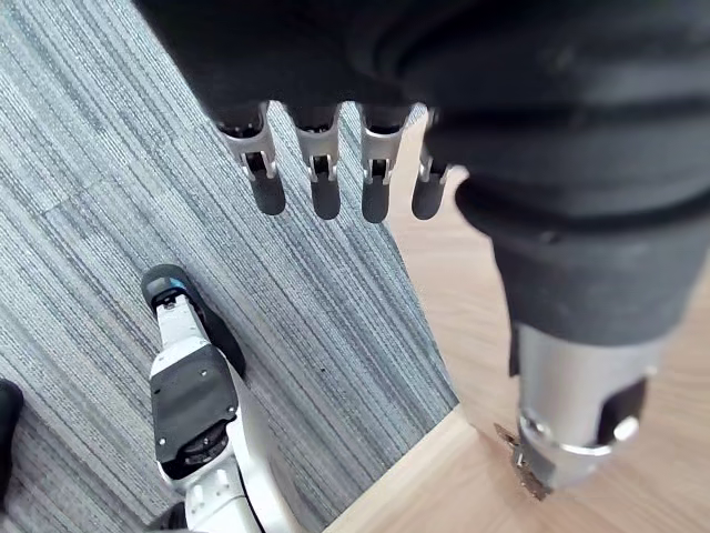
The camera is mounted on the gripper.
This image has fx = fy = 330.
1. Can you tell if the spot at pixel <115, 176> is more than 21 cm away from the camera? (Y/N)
Y.
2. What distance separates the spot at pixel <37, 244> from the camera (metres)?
0.420
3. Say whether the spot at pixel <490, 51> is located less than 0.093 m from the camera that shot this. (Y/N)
Y.
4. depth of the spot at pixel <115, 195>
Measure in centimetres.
44.1
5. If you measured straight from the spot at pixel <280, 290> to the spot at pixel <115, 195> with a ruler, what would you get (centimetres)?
24.4
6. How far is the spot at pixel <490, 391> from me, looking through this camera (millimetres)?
429
